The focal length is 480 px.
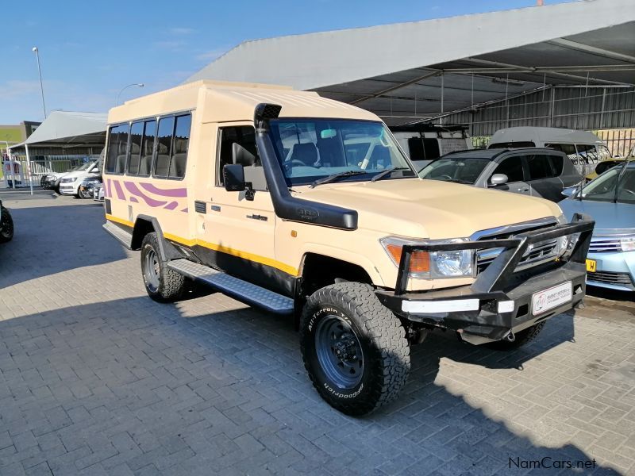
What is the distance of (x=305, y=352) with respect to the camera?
154 inches

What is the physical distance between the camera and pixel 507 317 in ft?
10.3

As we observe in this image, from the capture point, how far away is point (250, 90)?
18.4ft

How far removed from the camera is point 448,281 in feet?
10.8

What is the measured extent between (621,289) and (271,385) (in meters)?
4.35

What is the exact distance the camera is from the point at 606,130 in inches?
1051

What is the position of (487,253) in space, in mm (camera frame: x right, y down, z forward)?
(1202, 109, 3420)

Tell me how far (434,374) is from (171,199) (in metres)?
3.59

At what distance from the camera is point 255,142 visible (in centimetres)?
450

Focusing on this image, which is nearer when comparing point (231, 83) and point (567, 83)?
point (231, 83)

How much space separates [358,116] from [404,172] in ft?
2.60

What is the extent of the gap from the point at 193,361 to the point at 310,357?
4.73 feet

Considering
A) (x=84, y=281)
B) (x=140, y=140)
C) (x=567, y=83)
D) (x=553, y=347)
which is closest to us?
(x=553, y=347)

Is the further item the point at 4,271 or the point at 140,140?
the point at 4,271

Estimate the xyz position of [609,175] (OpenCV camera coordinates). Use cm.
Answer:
(457, -97, 757)

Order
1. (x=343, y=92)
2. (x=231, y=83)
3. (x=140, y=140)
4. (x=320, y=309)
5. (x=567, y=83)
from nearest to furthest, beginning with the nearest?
(x=320, y=309)
(x=231, y=83)
(x=140, y=140)
(x=343, y=92)
(x=567, y=83)

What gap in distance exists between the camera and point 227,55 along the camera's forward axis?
58.2ft

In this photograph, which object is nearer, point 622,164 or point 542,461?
point 542,461

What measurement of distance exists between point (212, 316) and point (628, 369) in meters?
4.44

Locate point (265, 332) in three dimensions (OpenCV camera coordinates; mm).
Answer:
(-583, 1054, 5430)

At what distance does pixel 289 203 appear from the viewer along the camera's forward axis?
156 inches

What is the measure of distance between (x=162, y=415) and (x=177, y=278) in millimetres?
2630

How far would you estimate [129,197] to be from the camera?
7.13 metres
